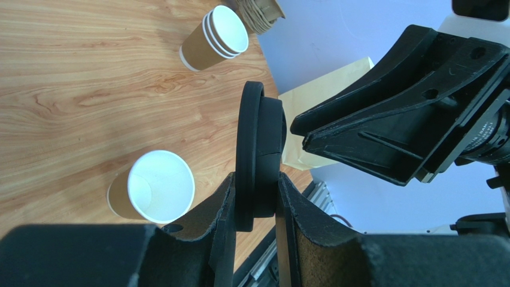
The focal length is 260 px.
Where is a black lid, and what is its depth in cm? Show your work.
Pixel: (260, 144)
Edge pixels: (254, 218), (264, 95)
Apparent size = √((264 − 254)² + (218 − 95)²) = 123 px
Actual size ≈ 6.3 cm
Depth = focal length × actual size / apparent size = 260 × 6.3 / 123 = 13.3 cm
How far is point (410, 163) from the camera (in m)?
0.179
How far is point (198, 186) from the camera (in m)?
0.466
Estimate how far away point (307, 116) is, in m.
0.184
